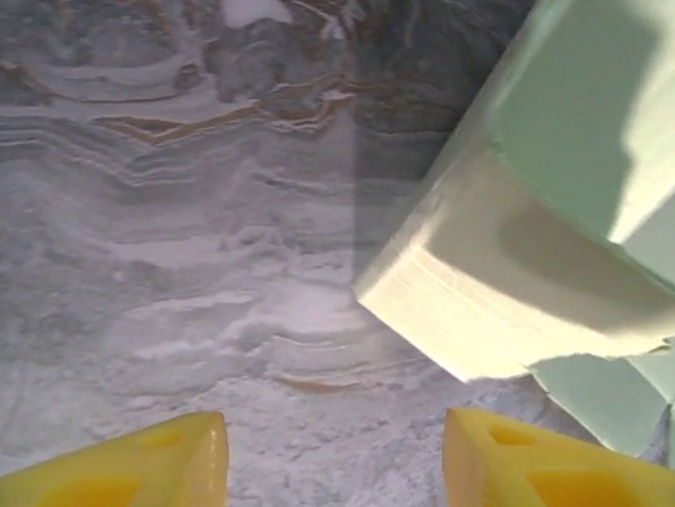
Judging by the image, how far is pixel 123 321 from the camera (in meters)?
0.136

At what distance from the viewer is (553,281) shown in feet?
0.317

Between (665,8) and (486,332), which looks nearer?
(665,8)

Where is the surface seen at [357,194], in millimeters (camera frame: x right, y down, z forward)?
(6, -18, 174)

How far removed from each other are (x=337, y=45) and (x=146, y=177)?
0.249 feet

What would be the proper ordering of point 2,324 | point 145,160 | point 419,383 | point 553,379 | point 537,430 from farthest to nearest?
point 553,379 > point 419,383 > point 145,160 > point 2,324 > point 537,430

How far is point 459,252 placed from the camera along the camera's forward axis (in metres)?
0.107

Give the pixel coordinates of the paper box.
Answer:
[553, 200]

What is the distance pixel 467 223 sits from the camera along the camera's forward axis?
0.098 m

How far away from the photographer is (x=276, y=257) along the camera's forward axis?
15.8 cm

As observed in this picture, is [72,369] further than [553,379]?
No

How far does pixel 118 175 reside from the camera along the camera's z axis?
0.141 meters

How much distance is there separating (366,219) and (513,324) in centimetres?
6.8

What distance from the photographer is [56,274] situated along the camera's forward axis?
0.429 feet

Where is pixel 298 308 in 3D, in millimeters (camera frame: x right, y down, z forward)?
(-11, 15, 159)

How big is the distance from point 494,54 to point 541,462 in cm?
17.7

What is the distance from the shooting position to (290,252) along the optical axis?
0.526ft

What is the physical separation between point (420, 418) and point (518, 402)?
0.040m
